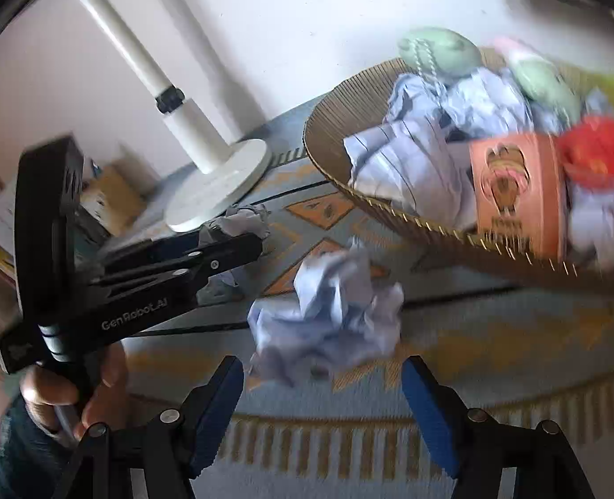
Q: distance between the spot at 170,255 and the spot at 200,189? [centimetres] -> 15.3 centimetres.
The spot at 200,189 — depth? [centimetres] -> 31.6 centimetres.
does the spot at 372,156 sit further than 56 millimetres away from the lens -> Yes.
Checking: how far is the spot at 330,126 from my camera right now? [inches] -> 6.6 inches.
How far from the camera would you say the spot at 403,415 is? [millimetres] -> 99 millimetres.
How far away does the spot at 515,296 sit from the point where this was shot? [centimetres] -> 10.8 centimetres.
